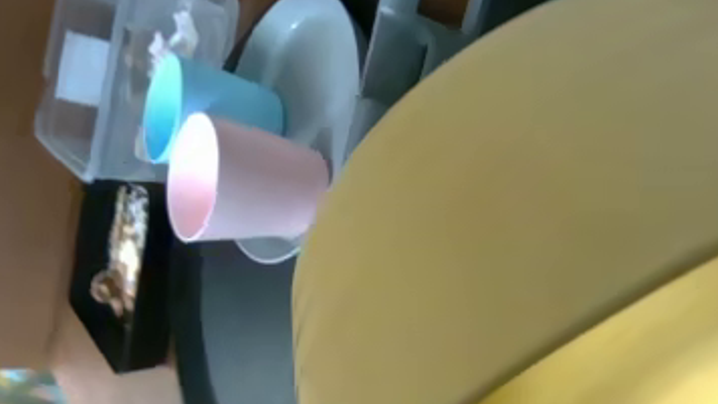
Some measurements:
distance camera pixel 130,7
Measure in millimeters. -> Depth: 524 mm.
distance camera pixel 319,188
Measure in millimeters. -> Depth: 409 mm.
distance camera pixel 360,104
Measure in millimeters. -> Depth: 238 mm.
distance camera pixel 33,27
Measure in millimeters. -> Depth: 946 mm.
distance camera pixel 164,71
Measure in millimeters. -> Depth: 456 mm.
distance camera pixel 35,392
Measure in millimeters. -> Depth: 2684 mm.
